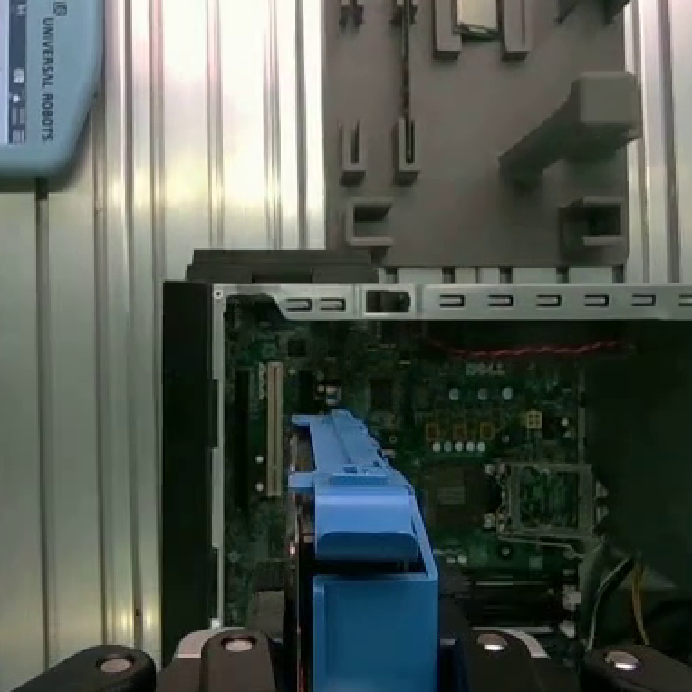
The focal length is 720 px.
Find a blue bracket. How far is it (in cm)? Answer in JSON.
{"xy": [375, 609], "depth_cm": 12.2}
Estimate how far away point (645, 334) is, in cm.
40.3
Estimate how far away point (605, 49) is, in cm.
49.8
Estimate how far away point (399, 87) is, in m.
0.491
